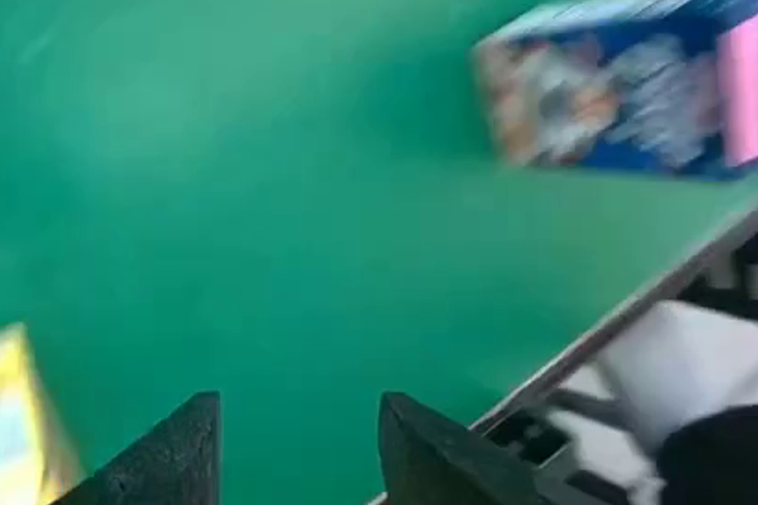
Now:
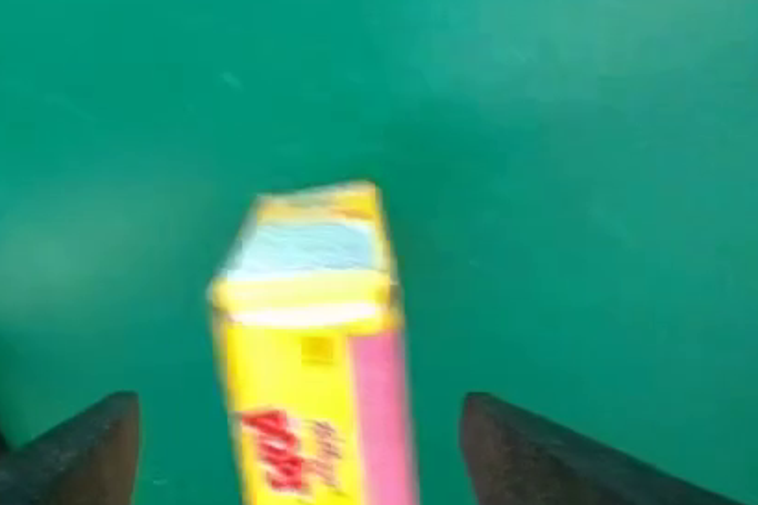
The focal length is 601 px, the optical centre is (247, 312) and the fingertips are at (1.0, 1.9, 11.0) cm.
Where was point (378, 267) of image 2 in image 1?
[33, 444]
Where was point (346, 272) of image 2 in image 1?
[7, 464]
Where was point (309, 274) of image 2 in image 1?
out of view
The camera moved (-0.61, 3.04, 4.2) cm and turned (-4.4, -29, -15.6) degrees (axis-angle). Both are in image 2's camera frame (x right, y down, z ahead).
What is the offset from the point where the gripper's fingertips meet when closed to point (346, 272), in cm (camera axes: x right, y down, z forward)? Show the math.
In image 1: (7, 464)
Lens distortion: small
Corrected for the turn = (7, 464) rotated by (4.4, 29, 15.6) degrees = (298, 382)
Parallax in y = 382 − 272 = 110 px
Pixels from centre = 382 − 312 = 70 px
Depth = (focal length × move down − pixels from centre × move ahead) ÷ parallax = (601 × 3.04 − 70 × 4.2) ÷ 110 = (1827.04 − 294) ÷ 110 = 1533.04 ÷ 110 = 13.9 cm
Right of the camera = (x − centre x) × depth ÷ focal length = (346 − 247) × 13.9 ÷ 601 = 2.3 cm
Down from the camera = (y − centre y) × depth ÷ focal length = (272 − 312) × 13.9 ÷ 601 = -0.9 cm
From the fingertips = (right, down, depth) − fingertips = (2.3, -0.9, 13.9) − (1.0, 1.9, 11.0) = (1.3, -2.8, 2.9) cm
Between the fingers? no
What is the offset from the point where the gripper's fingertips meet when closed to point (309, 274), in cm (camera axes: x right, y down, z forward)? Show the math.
In image 1: out of view, so can't triangulate
Depth ≈ 13.3 cm
Right of the camera = (x − centre x) × depth ÷ focal length = (309 − 247) × 13.3 ÷ 601 = 1.4 cm
Down from the camera = (y − centre y) × depth ÷ focal length = (274 − 312) × 13.3 ÷ 601 = -0.8 cm
From the fingertips = (right, down, depth) − fingertips = (1.4, -0.8, 13.3) − (1.0, 1.9, 11.0) = (0.4, -2.7, 2.3) cm
Between the fingers? no
